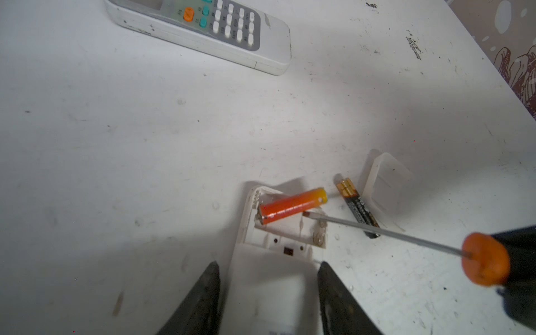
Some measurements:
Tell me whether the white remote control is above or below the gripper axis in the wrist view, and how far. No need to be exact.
up by 109 millimeters
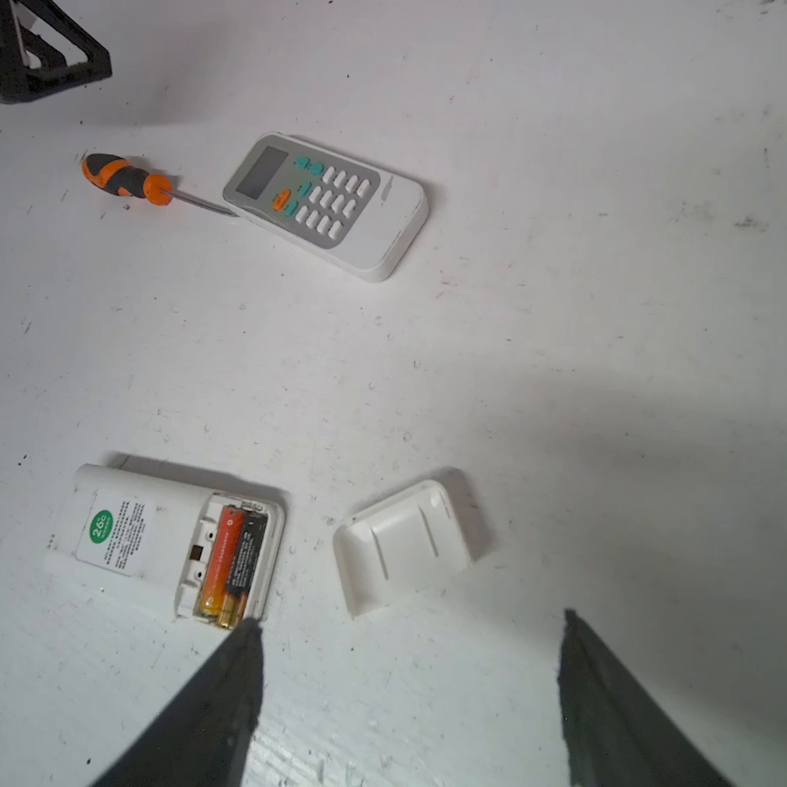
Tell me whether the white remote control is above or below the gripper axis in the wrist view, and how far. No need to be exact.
up by 59 millimeters
